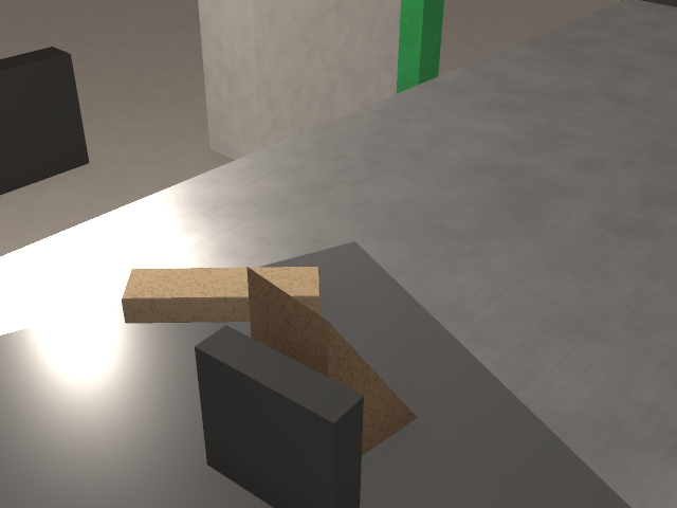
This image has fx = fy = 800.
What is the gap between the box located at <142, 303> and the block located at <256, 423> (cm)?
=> 11.4
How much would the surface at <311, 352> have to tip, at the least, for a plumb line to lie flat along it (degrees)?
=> 0
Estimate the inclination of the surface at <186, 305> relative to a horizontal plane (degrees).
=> 90
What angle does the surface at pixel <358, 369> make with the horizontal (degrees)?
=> 90
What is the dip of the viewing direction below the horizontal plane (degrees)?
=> 32
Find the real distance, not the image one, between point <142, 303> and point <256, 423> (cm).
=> 18.4
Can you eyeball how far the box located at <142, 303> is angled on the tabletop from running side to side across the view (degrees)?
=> 2
